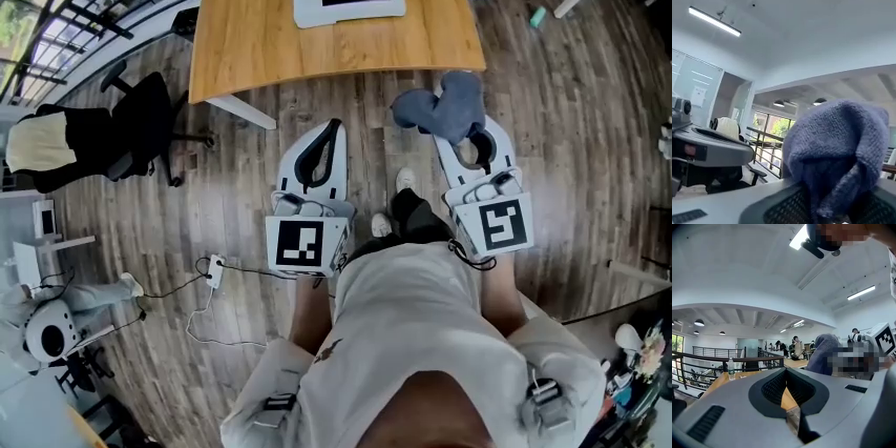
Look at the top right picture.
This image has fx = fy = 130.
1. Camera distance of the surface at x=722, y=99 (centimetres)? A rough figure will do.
Somewhere near 561 centimetres.
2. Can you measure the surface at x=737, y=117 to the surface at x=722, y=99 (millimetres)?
Straight line: 1769 millimetres.
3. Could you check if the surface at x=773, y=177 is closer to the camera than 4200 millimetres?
yes
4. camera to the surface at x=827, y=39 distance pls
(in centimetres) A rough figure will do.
Its depth is about 217 centimetres.
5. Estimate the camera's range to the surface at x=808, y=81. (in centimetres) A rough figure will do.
It's roughly 242 centimetres from the lens.
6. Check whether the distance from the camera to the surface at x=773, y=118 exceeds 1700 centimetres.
no
